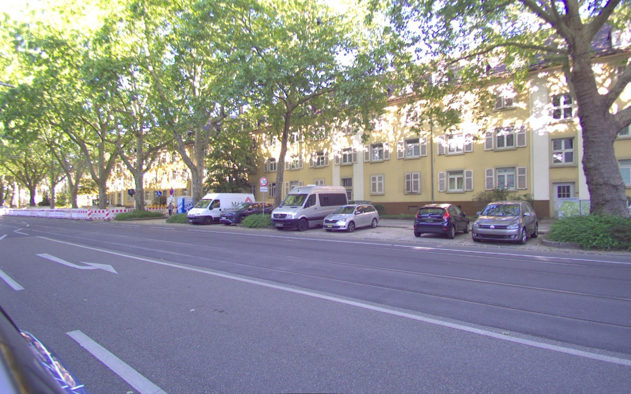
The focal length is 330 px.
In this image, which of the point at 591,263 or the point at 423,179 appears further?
the point at 423,179

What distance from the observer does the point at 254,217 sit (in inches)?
846

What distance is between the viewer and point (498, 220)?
1220 cm

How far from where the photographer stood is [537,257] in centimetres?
835

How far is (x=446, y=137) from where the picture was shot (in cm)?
2647

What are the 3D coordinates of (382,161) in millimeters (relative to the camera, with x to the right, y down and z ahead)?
(6560, -3022, 29879)

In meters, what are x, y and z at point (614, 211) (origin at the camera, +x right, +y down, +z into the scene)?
(10.51, 0.53, 11.35)

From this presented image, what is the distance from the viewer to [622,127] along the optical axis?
11.7m

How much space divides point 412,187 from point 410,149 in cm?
339

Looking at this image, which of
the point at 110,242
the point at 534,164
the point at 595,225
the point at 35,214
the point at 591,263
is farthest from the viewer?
the point at 35,214

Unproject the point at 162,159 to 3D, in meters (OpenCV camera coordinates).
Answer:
(-24.43, -5.85, 54.19)

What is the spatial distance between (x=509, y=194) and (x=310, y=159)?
739 inches

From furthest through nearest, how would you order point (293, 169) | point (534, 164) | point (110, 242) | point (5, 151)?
point (5, 151) > point (293, 169) > point (534, 164) > point (110, 242)

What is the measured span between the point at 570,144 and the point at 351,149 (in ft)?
55.1

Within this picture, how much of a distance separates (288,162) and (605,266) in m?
31.7

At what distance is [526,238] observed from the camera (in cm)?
1200

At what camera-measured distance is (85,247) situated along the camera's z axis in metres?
11.8

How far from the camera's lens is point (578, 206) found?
1401 centimetres

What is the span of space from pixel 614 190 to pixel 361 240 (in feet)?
29.8

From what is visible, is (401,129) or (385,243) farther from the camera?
(401,129)

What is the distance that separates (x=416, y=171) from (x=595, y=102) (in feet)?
53.1

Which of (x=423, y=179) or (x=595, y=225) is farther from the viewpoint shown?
(x=423, y=179)

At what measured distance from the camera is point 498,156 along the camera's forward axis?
24127 mm
